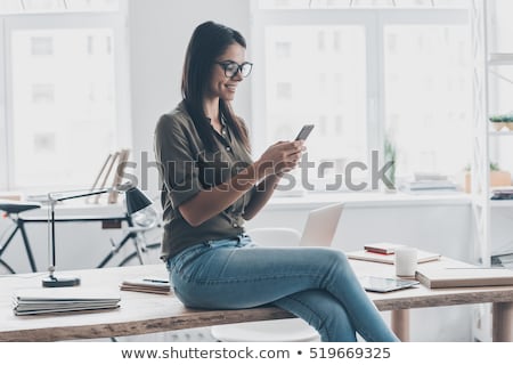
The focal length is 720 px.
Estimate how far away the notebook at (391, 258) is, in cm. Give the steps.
Edges: (347, 257), (440, 257)
Real size ≈ 33.8 cm
Size in the image = 440 - 347 = 93 px
Distance = focal length * real size / size in the image = 720 * 33.8 / 93 = 261.7 cm
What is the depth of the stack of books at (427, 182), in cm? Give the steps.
Edges: (397, 183), (454, 182)
Real size ≈ 32.3 cm
Size in the image = sqrt((454 - 397)^2 + (183 - 182)^2) = 57 px
Distance = focal length * real size / size in the image = 720 * 32.3 / 57 = 408.0 cm
